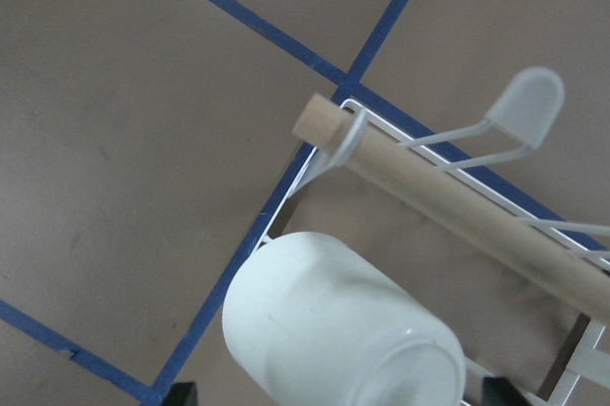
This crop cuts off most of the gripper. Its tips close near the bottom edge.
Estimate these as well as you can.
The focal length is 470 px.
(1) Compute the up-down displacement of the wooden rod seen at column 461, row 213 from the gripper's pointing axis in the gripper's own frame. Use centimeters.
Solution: 6.3 cm up
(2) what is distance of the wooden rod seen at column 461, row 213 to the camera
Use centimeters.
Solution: 13.8 cm
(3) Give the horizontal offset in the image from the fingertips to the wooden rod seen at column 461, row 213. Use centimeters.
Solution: 3.5 cm right
